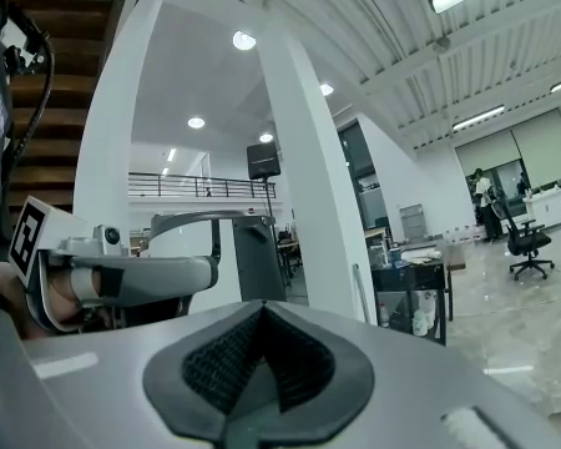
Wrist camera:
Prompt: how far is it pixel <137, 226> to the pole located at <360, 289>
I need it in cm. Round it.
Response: Looks like 610 centimetres.

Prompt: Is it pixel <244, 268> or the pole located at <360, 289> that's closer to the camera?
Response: The pole located at <360, 289> is closest.

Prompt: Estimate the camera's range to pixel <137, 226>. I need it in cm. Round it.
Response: Close to 476 centimetres.

